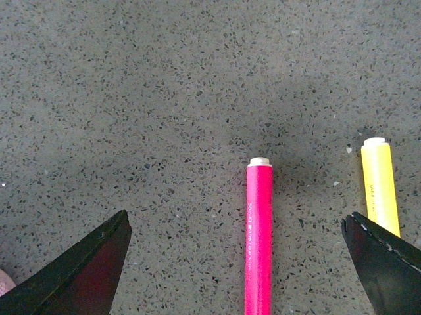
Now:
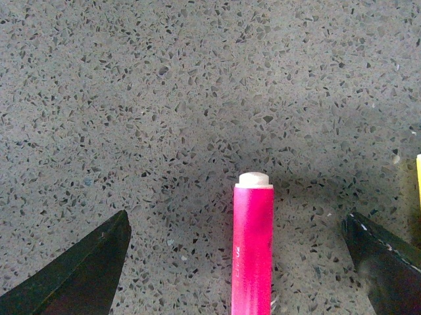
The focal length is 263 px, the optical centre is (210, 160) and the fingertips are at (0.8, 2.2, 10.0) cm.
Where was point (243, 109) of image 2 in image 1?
[251, 118]
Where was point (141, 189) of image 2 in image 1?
[184, 170]
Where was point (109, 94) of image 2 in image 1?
[162, 108]
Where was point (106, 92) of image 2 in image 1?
[160, 107]
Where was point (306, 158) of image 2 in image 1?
[293, 149]
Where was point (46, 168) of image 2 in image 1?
[118, 157]
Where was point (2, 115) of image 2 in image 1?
[87, 122]
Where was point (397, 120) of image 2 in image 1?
[349, 125]
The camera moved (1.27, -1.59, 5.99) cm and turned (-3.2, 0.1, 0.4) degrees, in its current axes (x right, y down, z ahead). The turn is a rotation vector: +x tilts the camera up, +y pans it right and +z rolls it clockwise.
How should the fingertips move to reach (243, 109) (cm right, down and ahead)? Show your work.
In image 1: (251, 118)
Lens distortion: small
Corrected for the turn = (251, 118) rotated by (3.2, -0.1, -0.4) degrees = (251, 103)
Parallax in x = 251 - 243 = 8 px, too small to triangulate
Estimated depth ~ 11.3 cm
Right of the camera = (x - centre x) * depth / focal length = (243 - 210) * 11.3 / 263 = 1.4 cm
Down from the camera = (y - centre y) * depth / focal length = (109 - 160) * 11.3 / 263 = -2.2 cm
Offset = (right, down, depth) - fingertips = (1.4, -2.2, 11.3) - (0.8, 2.2, 10.0) = (0.6, -4.4, 1.3) cm
Between the fingers? no
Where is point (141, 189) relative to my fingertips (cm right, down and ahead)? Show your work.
In image 1: (184, 170)
Lens distortion: small
Corrected for the turn = (184, 170) rotated by (3.2, -0.1, -0.4) degrees = (184, 155)
Parallax in x = 184 - 141 = 43 px
Pixels from centre = 184 - 210 = -26 px
Depth = (focal length * move right - pixels from centre * move ahead) / parallax = (263 * 1.27 - (-26) * 5.99) / 43 = (334.01 - (-155.74)) / 43 = 489.75 / 43 = 11.4 cm
Right of the camera = (x - centre x) * depth / focal length = (141 - 210) * 11.4 / 263 = -3.0 cm
Down from the camera = (y - centre y) * depth / focal length = (189 - 160) * 11.4 / 263 = 1.3 cm
Offset = (right, down, depth) - fingertips = (-3.0, 1.3, 11.4) - (0.8, 2.2, 10.0) = (-3.8, -0.9, 1.4) cm
Between the fingers? no
